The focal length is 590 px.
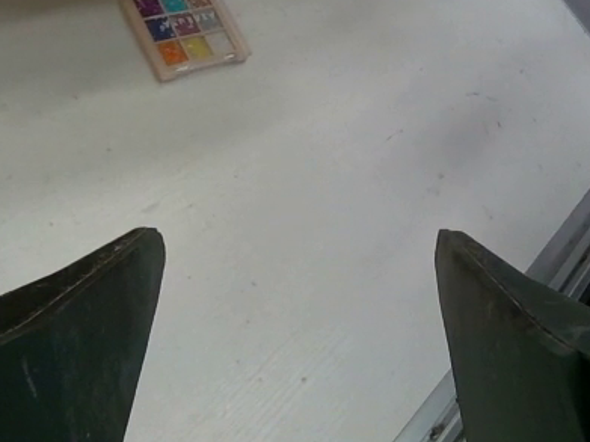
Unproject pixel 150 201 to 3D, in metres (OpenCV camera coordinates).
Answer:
(-0.088, -0.012, 0.363)

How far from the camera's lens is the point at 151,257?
0.144 m

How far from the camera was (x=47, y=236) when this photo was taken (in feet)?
1.087

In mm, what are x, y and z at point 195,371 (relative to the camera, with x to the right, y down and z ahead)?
(-56, 85, 345)

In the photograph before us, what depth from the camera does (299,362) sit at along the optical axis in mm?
374

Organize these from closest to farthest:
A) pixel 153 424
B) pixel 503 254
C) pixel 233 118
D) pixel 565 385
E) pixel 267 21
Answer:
pixel 565 385 → pixel 153 424 → pixel 233 118 → pixel 267 21 → pixel 503 254

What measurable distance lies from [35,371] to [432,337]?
36.6 cm

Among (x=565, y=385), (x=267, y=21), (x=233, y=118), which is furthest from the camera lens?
(x=267, y=21)

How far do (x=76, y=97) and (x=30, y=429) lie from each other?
30.9cm

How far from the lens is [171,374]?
338 mm

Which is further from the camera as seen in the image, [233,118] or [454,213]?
[454,213]

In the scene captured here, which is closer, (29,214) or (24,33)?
(29,214)

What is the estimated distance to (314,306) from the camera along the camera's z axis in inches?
15.37

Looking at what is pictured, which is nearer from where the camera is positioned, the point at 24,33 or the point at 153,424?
the point at 153,424

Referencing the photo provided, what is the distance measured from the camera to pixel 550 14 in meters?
0.632

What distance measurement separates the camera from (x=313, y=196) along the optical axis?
41.6cm

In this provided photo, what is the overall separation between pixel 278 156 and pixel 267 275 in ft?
0.283

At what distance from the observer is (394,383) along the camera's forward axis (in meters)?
0.399

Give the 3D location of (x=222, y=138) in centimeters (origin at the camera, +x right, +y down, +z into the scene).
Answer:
(-4.8, -5.6, 39.9)

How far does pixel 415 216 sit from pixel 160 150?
0.646ft

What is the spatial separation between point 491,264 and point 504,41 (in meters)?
0.529

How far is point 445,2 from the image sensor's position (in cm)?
55.5

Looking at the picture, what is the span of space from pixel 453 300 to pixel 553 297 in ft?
0.113
